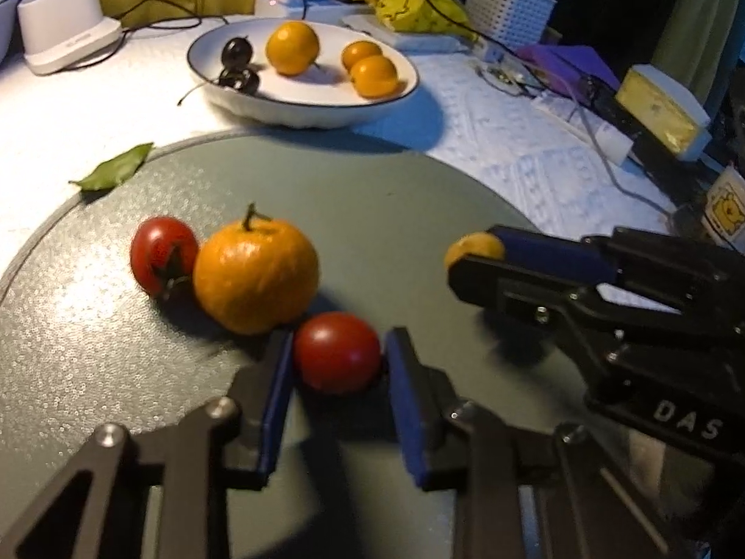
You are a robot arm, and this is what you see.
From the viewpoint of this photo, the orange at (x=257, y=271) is 11 centimeters away.
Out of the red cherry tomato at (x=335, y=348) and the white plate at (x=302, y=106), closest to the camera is the red cherry tomato.
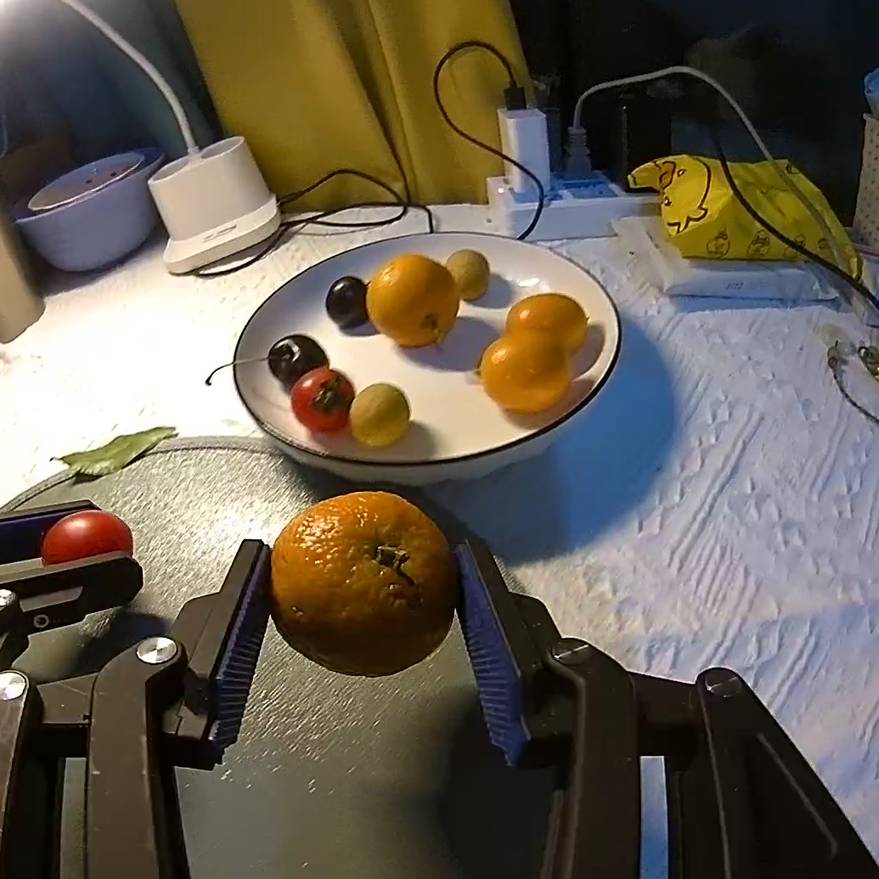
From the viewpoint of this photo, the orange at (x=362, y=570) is 10 centimeters away.
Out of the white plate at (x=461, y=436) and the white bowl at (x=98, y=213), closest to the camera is the white plate.
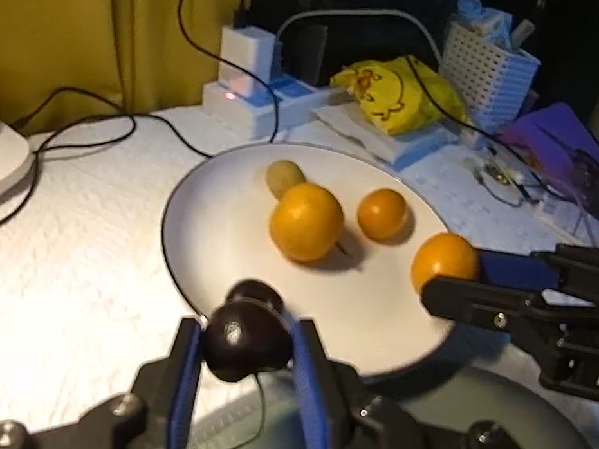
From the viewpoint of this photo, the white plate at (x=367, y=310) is 21 centimeters away.
